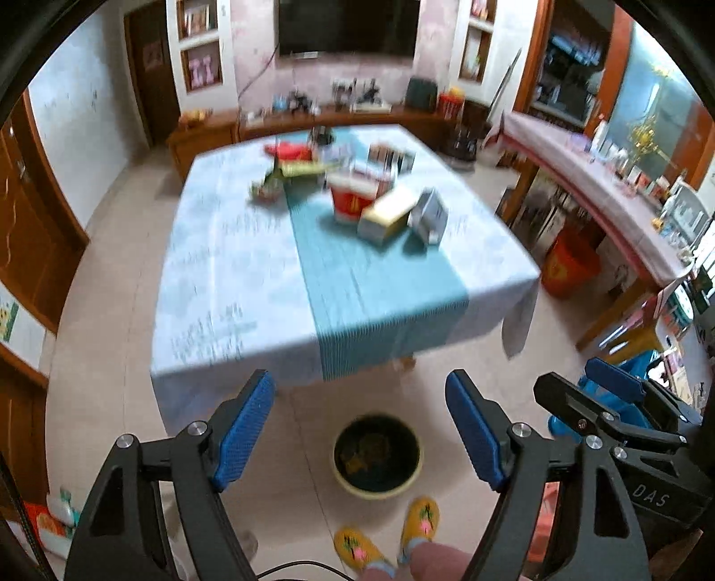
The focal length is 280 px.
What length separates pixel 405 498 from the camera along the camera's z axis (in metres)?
0.715

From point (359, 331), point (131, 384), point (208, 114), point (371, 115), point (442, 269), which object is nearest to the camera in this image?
point (359, 331)

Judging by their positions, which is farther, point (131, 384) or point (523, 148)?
point (523, 148)

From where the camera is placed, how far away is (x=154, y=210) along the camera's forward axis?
1515 millimetres

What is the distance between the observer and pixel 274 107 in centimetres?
166.0

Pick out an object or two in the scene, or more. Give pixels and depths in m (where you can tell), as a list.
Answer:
- teal striped runner [357,277]: 0.388 m
- round bin [378,458]: 0.770 m
- dark television [349,27]
- square bench [233,267]: 0.387 m
- grey-white carton [428,217]: 0.412 m

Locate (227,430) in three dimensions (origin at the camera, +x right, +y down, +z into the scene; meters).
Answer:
(-0.042, 0.041, 0.075)

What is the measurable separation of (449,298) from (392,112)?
199.8 cm

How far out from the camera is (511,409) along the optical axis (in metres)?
0.893

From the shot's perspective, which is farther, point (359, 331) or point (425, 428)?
point (425, 428)

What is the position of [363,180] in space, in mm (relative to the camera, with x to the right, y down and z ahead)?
(11, -195, 411)

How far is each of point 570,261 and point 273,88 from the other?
89.56 inches

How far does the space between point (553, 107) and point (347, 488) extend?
3.277 m

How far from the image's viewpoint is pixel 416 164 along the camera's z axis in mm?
602

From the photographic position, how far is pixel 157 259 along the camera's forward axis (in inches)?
49.07

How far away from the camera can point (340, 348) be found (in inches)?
14.27

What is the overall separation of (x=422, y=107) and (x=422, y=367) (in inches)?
80.76

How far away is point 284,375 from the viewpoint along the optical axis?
374mm
